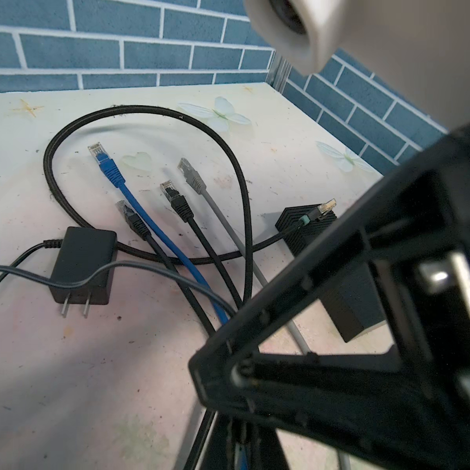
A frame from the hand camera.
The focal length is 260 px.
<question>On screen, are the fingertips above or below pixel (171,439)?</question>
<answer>In the picture, the fingertips are above pixel (171,439).</answer>
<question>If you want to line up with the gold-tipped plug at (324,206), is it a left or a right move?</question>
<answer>Right, I think.</answer>
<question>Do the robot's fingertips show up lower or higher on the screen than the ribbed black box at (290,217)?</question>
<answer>The robot's fingertips are lower in the picture.</answer>
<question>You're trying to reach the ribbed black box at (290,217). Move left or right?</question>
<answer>Hmm, right.</answer>
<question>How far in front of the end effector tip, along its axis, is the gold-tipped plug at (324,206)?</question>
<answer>Estimated 210 mm.</answer>
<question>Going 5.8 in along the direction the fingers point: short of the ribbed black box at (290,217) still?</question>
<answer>yes</answer>
